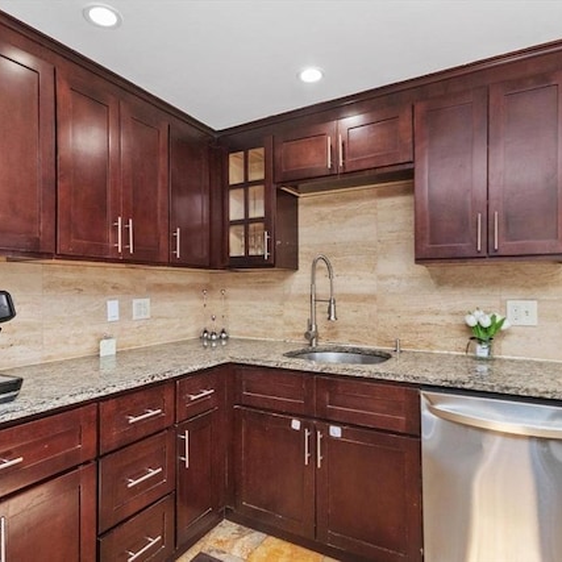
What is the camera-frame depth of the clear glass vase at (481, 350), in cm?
207.6
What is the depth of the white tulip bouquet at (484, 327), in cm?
205.3
